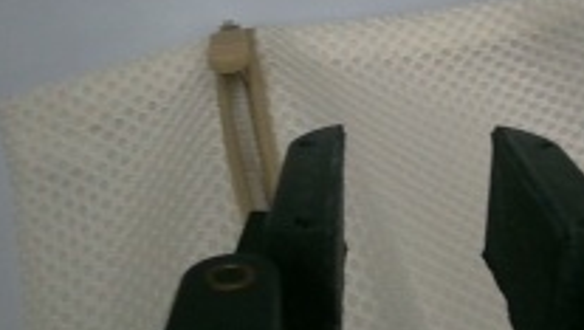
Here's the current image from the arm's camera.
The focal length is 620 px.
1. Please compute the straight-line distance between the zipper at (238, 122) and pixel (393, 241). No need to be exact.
0.06 metres.
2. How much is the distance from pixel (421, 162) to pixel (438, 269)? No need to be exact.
0.03 metres.
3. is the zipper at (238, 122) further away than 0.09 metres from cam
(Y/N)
Y.
